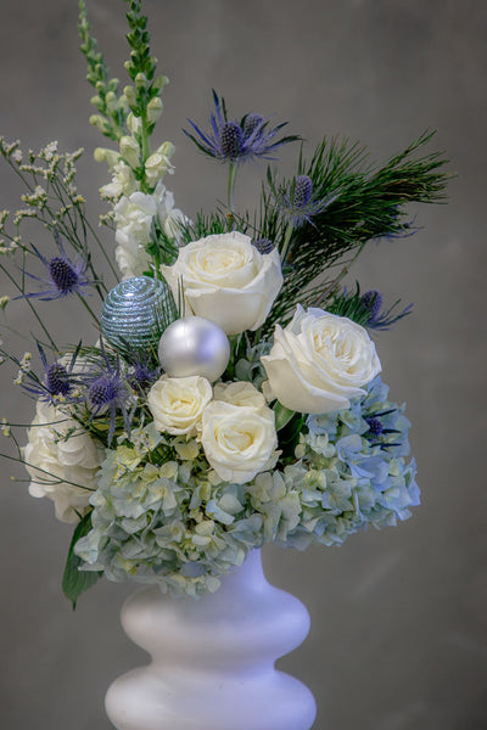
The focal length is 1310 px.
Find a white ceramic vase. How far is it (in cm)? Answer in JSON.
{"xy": [213, 660], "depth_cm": 92.8}
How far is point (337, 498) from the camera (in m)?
0.895
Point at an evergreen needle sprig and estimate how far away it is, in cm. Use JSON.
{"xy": [348, 212], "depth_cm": 98.4}
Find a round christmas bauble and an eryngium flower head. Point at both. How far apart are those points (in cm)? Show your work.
Round christmas bauble: at (136, 315), depth ≈ 92.3 cm
Eryngium flower head: at (238, 136), depth ≈ 95.7 cm
Difference across the image ≈ 15.0 cm
Depth difference = 95.7 - 92.3 = 3.4 cm
Straight-line distance = √(difference across the image² + depth difference²) = √(15.0² + 3.4²) = 15.4 cm
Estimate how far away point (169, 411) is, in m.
0.871
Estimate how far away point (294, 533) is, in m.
0.917
